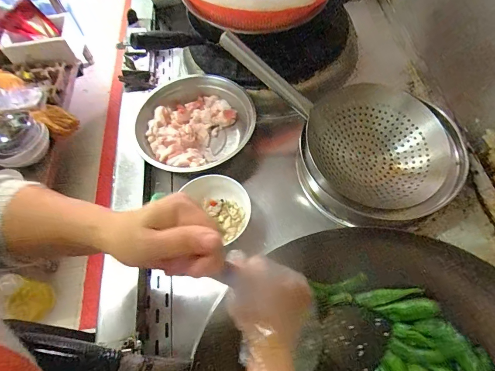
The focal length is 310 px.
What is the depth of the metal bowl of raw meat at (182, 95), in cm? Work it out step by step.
Endpoints: (135, 121), (256, 121)
Real size ~ 27.8 cm
Size in the image = 256 - 135 = 121 px
Depth = focal length * real size / size in the image = 310 * 27.8 / 121 = 71.2 cm
